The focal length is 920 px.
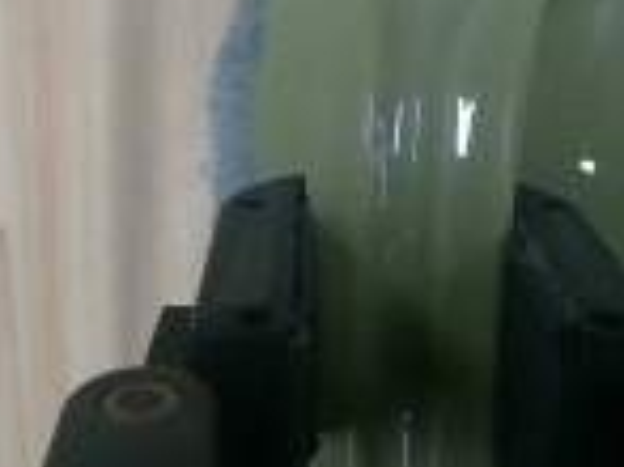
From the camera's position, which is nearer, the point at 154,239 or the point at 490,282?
the point at 490,282

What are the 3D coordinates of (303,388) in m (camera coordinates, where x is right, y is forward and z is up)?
(-0.001, 0.079, -0.013)

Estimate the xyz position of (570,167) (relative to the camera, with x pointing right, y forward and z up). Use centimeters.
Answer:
(3.1, 11.0, 0.8)

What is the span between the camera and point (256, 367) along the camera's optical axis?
0.249 feet

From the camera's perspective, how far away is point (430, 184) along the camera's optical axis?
9.2 cm

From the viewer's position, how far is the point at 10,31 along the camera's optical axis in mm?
212

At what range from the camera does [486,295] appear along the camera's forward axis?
9.3 centimetres

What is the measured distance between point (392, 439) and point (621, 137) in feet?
0.154

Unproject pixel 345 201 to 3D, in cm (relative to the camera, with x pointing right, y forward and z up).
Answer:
(0.3, 9.3, 0.3)

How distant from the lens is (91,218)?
208mm

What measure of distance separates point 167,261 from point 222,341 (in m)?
0.127

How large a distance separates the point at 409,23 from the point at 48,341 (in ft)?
0.503

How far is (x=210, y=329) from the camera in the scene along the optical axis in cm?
7.6

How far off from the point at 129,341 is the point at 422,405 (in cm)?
12.7

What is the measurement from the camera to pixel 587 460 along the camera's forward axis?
0.078 meters

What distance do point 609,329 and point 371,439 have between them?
0.028 m

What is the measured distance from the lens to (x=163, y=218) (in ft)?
0.654

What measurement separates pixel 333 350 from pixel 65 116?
0.440 feet

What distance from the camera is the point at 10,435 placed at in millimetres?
230
